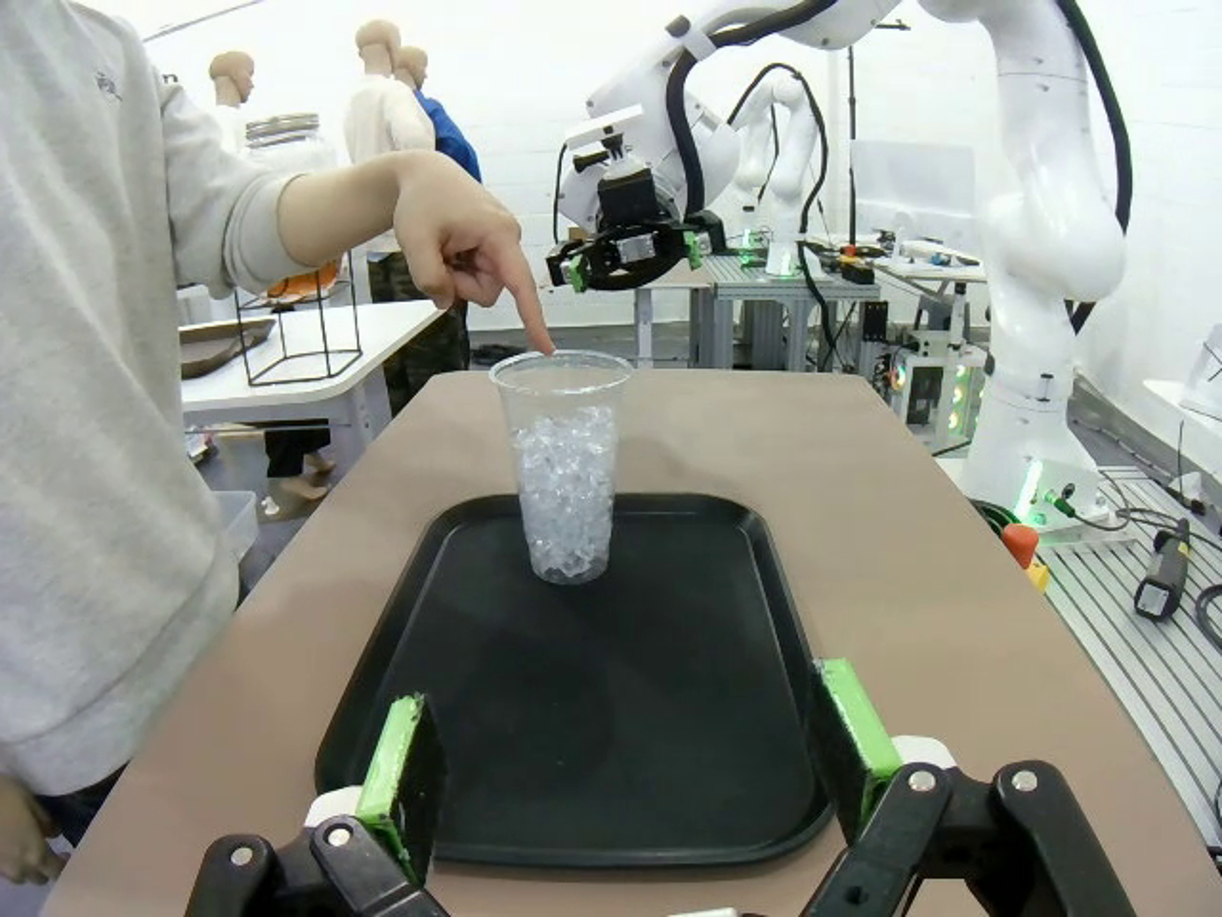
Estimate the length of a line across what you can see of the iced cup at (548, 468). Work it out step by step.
True span ≈ 15.4 cm
Endpoints: (536, 573), (563, 353)
Span in pixels = √((563 - 536)² + (573 - 353)²) = 222 px
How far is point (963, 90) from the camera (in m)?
3.45
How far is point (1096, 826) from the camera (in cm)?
26.0
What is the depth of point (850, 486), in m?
0.61
